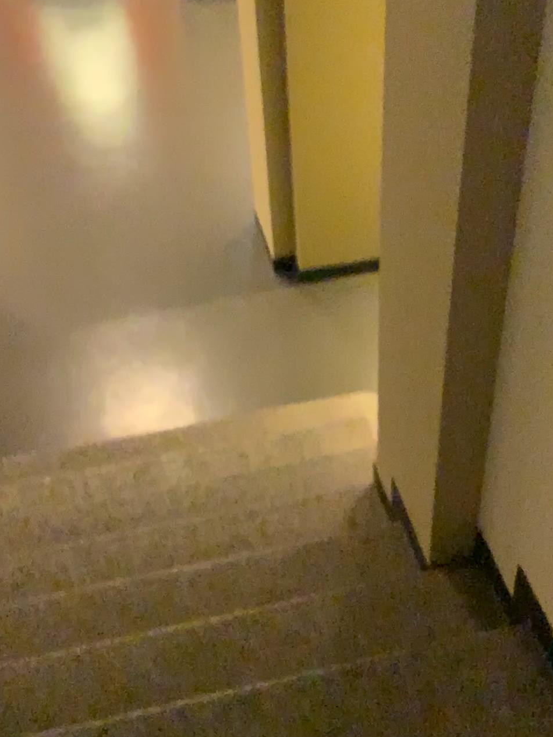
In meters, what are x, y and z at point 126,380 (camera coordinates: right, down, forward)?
(-0.73, 0.06, 4.58)

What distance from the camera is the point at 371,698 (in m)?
2.18

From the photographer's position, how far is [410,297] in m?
2.32

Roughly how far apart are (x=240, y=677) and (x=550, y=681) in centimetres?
74

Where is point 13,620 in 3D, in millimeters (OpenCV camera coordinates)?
(-765, 731, 2751)

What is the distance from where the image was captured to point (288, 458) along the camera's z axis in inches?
144

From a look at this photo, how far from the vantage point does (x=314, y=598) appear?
8.60ft

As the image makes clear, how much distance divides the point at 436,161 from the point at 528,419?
0.60 meters

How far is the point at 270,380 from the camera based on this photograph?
14.9 feet

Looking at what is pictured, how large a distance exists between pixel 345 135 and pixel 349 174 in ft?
0.77

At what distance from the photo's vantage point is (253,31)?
4.34 metres

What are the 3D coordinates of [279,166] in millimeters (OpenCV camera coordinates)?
(16, -1000, 4567)

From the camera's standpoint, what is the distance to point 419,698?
2154 millimetres

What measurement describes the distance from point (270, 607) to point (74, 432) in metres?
1.94

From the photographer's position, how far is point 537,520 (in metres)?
2.11

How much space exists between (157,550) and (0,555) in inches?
22.2

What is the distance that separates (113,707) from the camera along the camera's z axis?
2285 millimetres

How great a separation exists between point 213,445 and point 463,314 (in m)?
2.03
